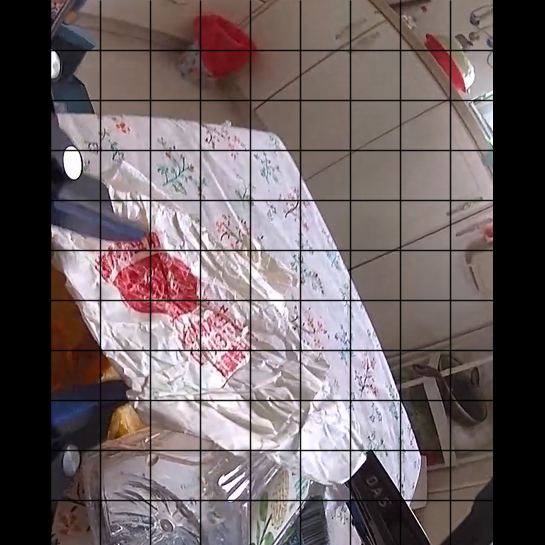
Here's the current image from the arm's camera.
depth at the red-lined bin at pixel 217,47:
1046 millimetres
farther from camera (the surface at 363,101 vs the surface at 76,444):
the surface at 363,101
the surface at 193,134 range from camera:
279 millimetres
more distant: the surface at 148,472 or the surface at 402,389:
the surface at 402,389
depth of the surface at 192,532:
83 millimetres
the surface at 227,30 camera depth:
1103 millimetres
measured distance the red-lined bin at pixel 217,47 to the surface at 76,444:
1300 millimetres
